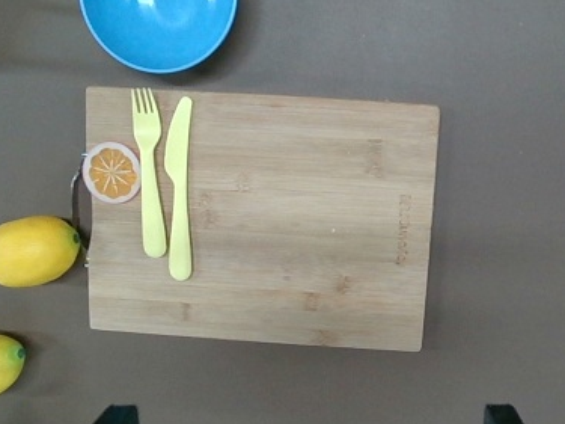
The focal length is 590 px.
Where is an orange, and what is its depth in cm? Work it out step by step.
Pixel: (112, 168)
Opposite edges: (111, 142), (111, 202)
Apparent size = 202 - 142 = 60 px
Real size ≈ 5.7 cm
Distance = focal length × real size / apparent size = 590 × 5.7 / 60 = 56.0 cm
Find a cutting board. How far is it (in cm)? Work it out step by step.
Pixel: (309, 190)
Opposite edges: (92, 206), (430, 229)
Apparent size = √((430 - 92)² + (229 - 206)²) = 339 px
Real size ≈ 32.3 cm
Distance = focal length × real size / apparent size = 590 × 32.3 / 339 = 56.2 cm
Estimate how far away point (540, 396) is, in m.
0.582
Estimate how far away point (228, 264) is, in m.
0.561
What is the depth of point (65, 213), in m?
0.570
